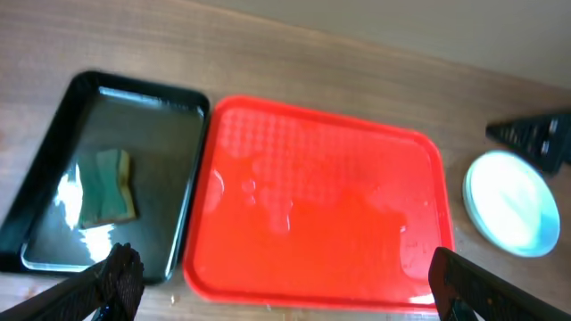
tool tip to the sponge at <108, 208>: 33.6 centimetres
depth to the tray at <144, 117>: 42.6 centimetres
the tray at <144, 117> horizontal side vs hand: left
